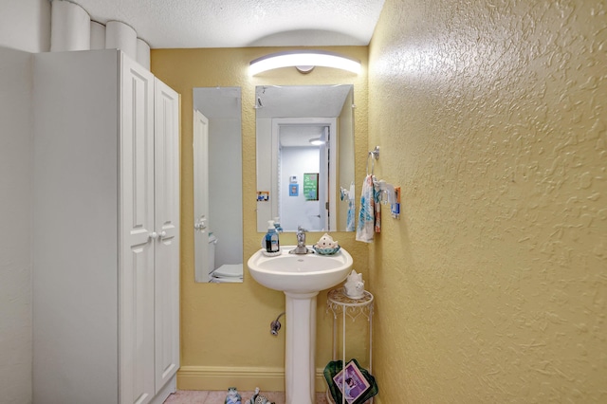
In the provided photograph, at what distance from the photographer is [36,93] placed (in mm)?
1249

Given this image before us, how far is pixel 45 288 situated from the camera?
1.24 metres

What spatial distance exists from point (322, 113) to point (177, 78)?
991 millimetres

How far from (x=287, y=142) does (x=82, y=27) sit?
1.22 meters

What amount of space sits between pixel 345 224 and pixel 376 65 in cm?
97

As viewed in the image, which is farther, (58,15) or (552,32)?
(58,15)

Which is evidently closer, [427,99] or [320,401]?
[427,99]

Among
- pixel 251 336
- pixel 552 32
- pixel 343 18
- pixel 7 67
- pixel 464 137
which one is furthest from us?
pixel 251 336

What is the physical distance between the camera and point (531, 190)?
501 mm

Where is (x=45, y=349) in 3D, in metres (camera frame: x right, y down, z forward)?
(-1.19, 0.68, 1.24)

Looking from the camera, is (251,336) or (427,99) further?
(251,336)

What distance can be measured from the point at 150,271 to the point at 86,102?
2.87ft

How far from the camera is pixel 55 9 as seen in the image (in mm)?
1333

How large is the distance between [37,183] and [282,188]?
3.99 feet

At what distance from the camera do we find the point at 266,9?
1454mm

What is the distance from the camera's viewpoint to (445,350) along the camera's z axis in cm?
82

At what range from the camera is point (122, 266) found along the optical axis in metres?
1.24

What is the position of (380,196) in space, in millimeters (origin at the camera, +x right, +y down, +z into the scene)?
(405, -27, 1412)

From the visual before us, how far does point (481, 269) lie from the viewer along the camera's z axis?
65 cm

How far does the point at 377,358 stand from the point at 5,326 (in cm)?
181

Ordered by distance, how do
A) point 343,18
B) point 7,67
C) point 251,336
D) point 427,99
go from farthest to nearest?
point 251,336 > point 343,18 > point 7,67 > point 427,99

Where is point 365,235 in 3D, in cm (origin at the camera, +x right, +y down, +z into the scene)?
(34, 18, 147)

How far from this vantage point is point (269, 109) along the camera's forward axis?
1775mm
